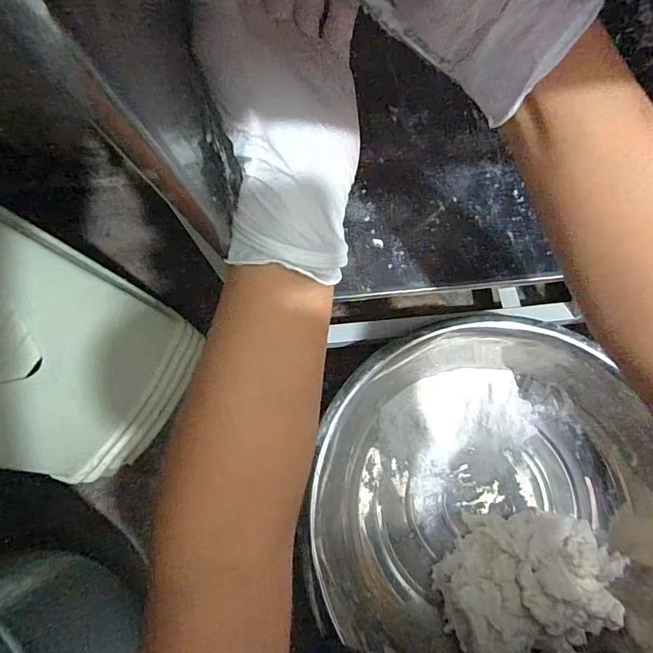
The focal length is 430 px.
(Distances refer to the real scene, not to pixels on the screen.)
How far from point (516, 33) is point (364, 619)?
55.7 centimetres

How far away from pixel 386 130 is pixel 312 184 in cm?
21.6

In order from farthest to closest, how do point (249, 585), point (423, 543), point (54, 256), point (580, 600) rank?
point (423, 543) > point (580, 600) > point (54, 256) > point (249, 585)

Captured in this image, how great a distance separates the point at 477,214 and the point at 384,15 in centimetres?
19.8

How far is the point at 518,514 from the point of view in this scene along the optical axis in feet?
1.908

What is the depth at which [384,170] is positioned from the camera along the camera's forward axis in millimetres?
377

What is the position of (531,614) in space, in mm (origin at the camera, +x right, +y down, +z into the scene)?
(237, 331, 474)

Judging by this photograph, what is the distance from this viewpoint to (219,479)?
223 mm

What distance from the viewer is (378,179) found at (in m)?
0.376

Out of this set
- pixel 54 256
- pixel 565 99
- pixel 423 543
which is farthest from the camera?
pixel 423 543

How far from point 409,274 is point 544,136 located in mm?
188

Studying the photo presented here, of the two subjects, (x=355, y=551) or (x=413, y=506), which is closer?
(x=355, y=551)

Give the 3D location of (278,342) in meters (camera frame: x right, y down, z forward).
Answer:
(-0.023, 0.008, 0.219)

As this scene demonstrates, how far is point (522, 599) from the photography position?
1.580ft

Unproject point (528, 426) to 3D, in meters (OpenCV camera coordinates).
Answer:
(0.305, 0.150, 0.617)

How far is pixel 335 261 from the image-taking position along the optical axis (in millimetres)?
213

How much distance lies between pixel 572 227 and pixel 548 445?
0.518 metres

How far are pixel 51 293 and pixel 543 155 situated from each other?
42.1 centimetres

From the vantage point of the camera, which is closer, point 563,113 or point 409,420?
point 563,113

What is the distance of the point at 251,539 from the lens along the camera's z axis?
8.92 inches

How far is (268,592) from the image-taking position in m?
0.223

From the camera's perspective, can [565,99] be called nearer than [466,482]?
Yes

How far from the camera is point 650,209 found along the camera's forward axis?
6.62 inches
